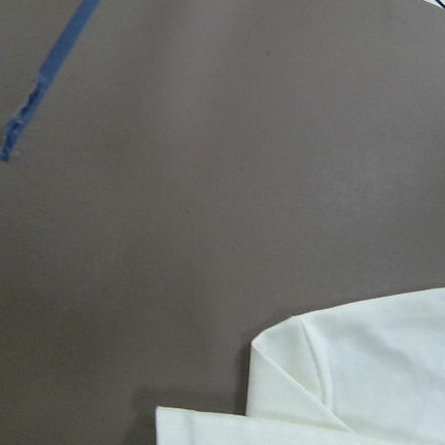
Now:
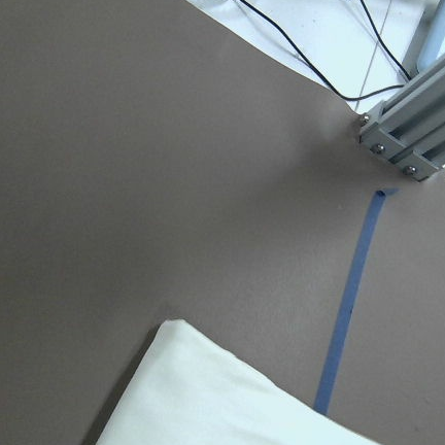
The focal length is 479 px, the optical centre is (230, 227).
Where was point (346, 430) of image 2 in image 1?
out of view
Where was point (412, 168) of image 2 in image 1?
out of view
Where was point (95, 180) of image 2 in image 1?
[383, 164]
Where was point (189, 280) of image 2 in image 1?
out of view
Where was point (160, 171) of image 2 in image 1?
[427, 145]
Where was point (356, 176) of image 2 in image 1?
out of view
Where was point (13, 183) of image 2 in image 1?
[327, 178]
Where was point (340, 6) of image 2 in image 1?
out of view
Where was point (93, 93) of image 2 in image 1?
[353, 87]
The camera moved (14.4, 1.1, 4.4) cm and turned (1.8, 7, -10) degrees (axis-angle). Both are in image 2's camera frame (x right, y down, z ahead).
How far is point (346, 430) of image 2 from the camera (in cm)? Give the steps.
In image 1: out of view, so can't triangulate
Depth ~ 28.9 cm
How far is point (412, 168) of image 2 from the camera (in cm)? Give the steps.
In image 1: out of view, so can't triangulate
Depth ~ 37.8 cm
